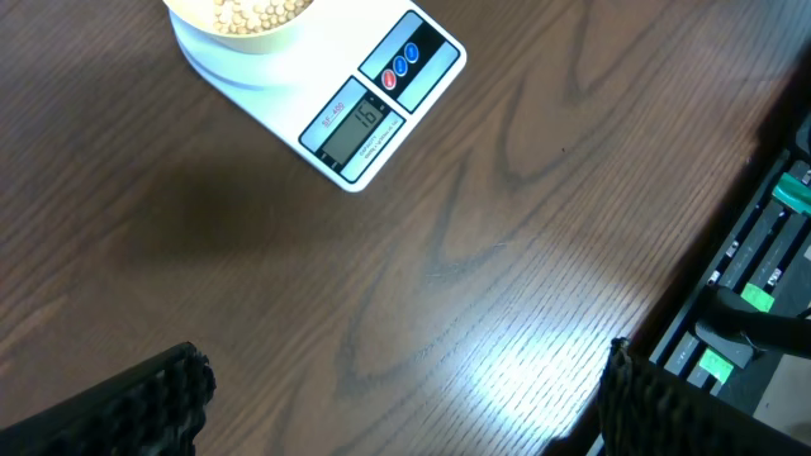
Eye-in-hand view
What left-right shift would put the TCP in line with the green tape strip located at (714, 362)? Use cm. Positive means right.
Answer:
24.1
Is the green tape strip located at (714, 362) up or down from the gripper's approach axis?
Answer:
down
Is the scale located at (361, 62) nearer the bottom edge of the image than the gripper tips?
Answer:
no
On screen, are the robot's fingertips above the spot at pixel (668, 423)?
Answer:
yes
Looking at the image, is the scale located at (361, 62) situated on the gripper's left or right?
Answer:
left
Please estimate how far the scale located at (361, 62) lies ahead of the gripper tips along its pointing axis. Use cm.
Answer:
27.6
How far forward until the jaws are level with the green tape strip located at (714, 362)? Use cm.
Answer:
17.2
